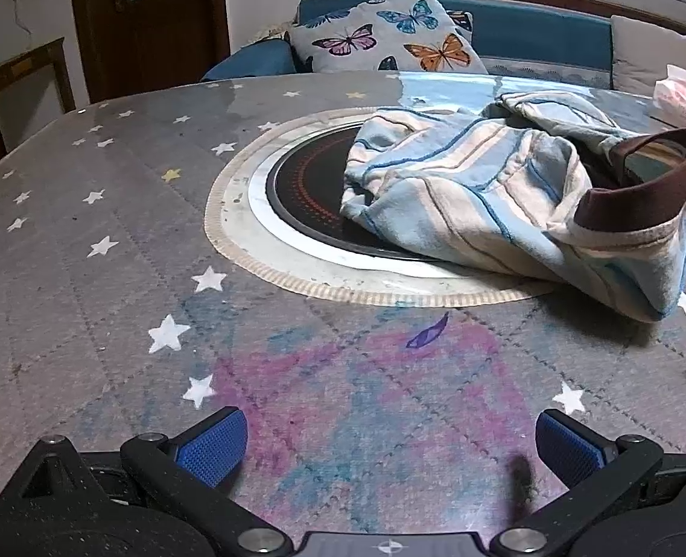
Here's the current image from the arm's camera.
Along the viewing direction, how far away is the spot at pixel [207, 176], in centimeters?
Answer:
33.4 cm
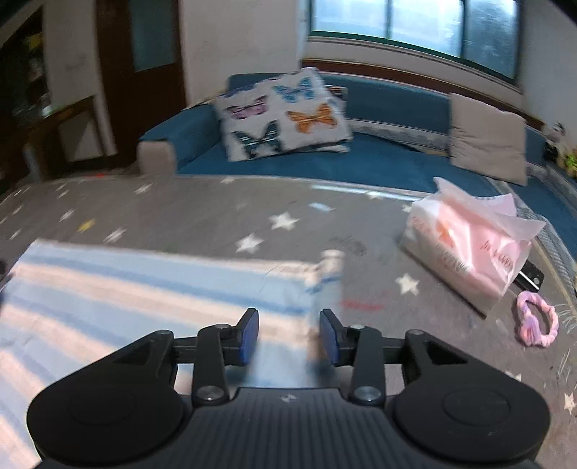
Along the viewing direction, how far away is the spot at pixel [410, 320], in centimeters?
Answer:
19.6 cm
